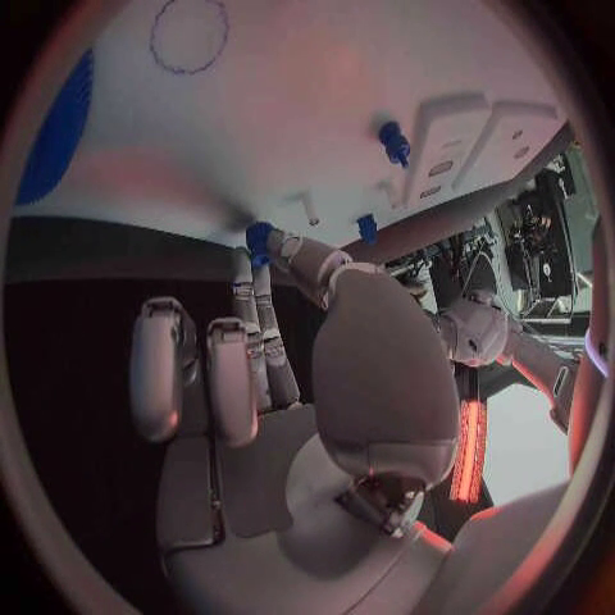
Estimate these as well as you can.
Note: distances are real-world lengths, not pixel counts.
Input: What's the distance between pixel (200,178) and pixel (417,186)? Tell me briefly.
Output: From pixel (200,178) to pixel (417,186) it is 170 mm.
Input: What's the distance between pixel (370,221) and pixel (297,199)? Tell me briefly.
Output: From pixel (370,221) to pixel (297,199) it is 97 mm.
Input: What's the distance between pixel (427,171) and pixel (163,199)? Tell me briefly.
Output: From pixel (427,171) to pixel (163,199) it is 184 mm.
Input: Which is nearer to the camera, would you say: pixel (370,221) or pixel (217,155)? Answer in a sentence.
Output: In the comparison between pixel (370,221) and pixel (217,155), the closer to the camera is pixel (217,155).
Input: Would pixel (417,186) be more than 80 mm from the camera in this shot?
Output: Yep.
